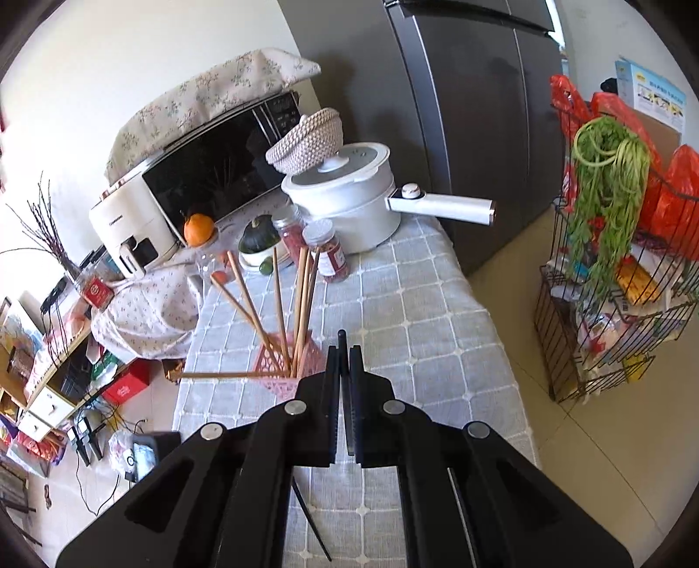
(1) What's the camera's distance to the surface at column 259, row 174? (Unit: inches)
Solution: It's 25.8 in away.
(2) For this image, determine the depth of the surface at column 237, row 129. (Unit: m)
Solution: It's about 0.553 m away.
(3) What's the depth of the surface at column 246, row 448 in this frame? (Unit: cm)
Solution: Close to 6.7 cm.
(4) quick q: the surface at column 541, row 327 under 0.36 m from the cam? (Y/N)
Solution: N
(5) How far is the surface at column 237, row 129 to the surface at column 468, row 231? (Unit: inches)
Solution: About 26.7 in.
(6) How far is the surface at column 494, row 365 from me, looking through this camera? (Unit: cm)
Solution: 32.1 cm from the camera.
